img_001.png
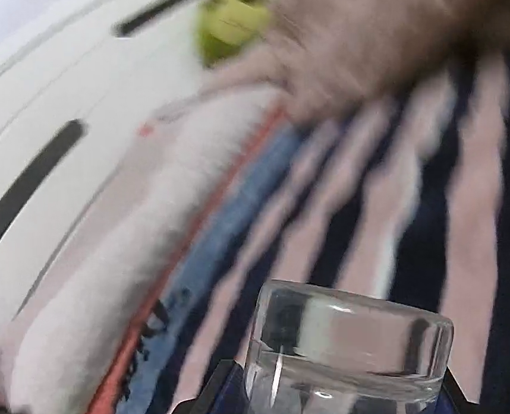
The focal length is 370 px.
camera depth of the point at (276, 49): 699 millimeters
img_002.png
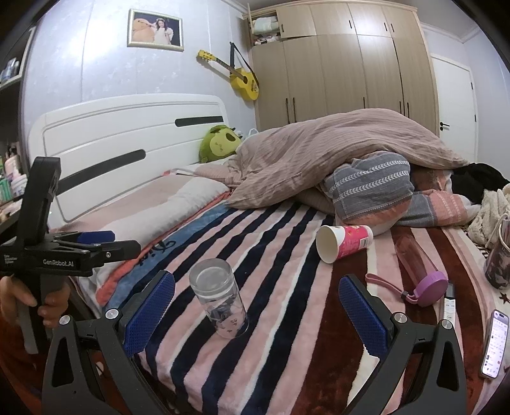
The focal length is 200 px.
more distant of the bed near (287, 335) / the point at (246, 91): the point at (246, 91)
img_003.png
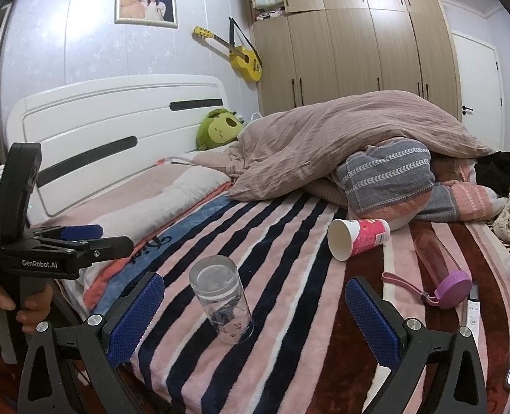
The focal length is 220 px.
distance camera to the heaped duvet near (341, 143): 557 millimeters
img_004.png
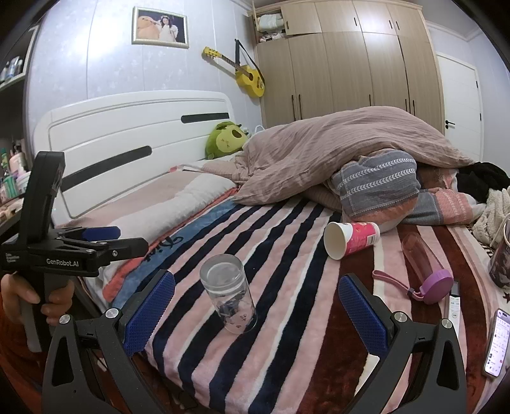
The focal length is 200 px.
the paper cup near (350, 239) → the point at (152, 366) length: 448 millimeters
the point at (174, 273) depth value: 422 millimeters
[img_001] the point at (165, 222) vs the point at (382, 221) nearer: the point at (382, 221)
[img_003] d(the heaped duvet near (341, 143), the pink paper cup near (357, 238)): 310 millimeters
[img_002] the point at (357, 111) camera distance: 615 millimeters
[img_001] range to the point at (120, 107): 884 millimeters
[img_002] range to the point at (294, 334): 263 millimeters
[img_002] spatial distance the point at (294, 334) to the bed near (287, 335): 11 millimeters
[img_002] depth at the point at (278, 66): 1737 millimeters
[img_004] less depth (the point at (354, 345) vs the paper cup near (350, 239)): the point at (354, 345)
